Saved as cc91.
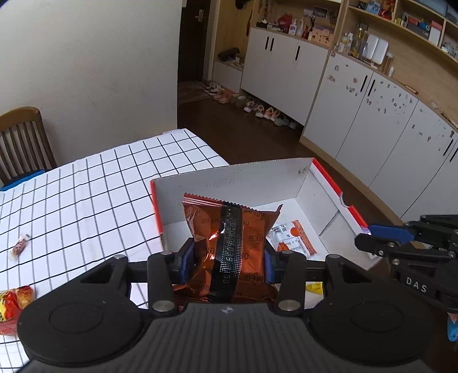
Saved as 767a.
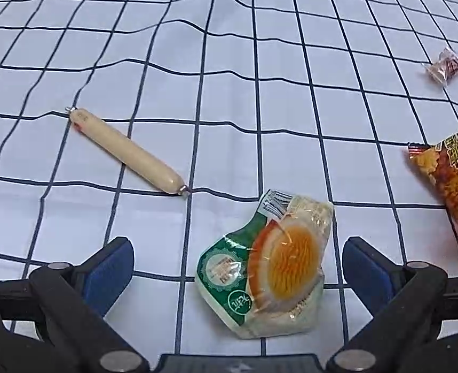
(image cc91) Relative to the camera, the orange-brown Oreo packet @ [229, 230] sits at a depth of 124 millimeters.
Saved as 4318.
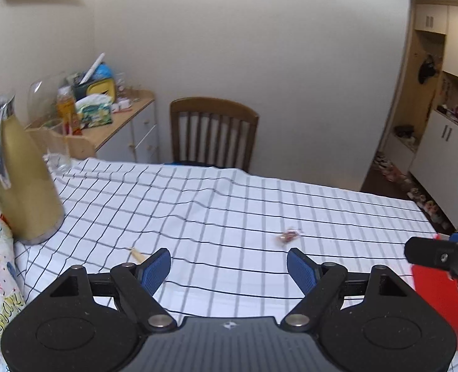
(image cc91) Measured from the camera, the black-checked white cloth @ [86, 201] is 350 millimeters away.
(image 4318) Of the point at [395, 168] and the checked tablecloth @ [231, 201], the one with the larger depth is the point at [395, 168].
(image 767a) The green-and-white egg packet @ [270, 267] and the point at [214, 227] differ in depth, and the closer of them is the green-and-white egg packet @ [270, 267].
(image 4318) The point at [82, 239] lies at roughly 366 millimeters from the camera.
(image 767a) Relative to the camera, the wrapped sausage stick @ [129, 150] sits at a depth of 204 millimeters.
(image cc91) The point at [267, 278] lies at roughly 103 millimeters from the camera.
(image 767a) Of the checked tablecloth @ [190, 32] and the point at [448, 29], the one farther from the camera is the point at [448, 29].
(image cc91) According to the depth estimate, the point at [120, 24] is 672 millimeters from the camera.
